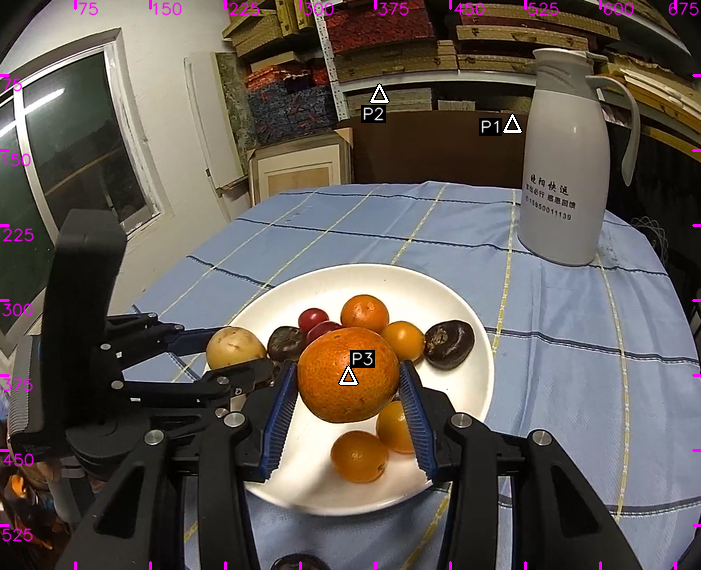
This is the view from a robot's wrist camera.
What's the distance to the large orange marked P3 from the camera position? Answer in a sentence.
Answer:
The estimated depth of the large orange marked P3 from the camera is 0.103 m.
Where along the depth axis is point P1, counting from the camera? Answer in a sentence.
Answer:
The picture puts point P1 at a depth of 0.806 m.
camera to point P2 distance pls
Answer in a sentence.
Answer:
The camera is separated from point P2 by 1.022 m.
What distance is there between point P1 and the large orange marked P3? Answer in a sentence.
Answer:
The segment joining point P1 and the large orange marked P3 has a length of 1.140 m.
